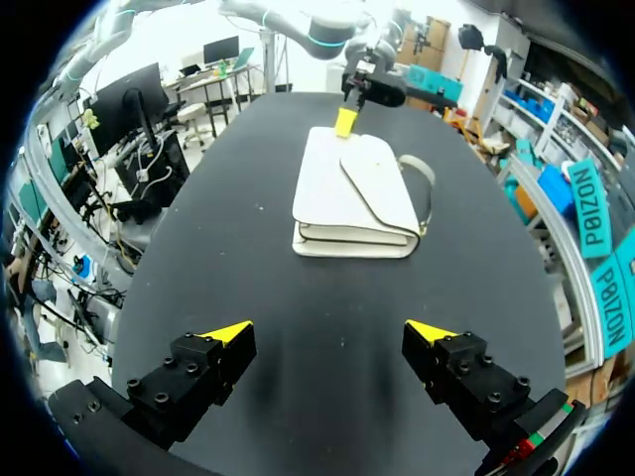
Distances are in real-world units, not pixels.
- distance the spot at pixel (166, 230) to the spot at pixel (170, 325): 14 cm.
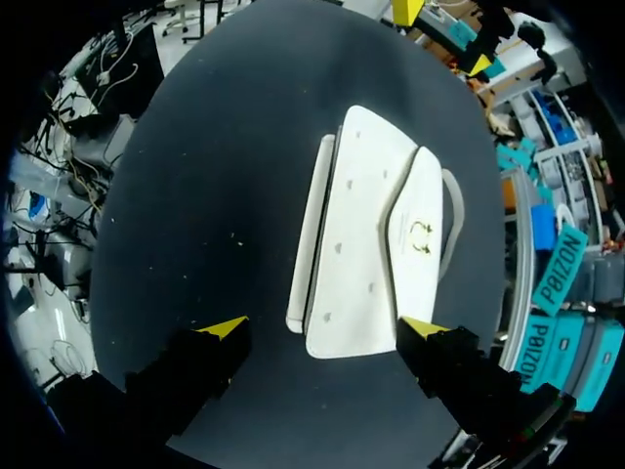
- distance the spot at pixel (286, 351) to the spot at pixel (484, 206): 42 cm.
